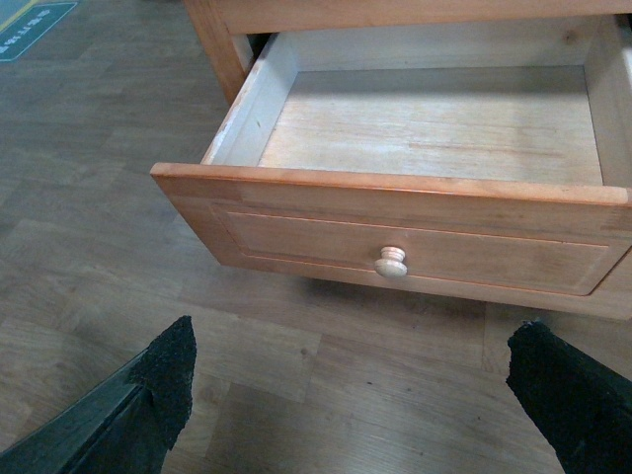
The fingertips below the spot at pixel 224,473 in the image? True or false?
False.
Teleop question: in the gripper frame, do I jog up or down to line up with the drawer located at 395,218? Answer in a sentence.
Shift down.
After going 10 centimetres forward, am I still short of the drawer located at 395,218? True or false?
true
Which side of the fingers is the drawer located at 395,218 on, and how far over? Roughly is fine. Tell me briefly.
Around 4 centimetres to the right.
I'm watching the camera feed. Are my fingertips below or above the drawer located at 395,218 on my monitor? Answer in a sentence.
The fingertips appear below the drawer located at 395,218 in the image.
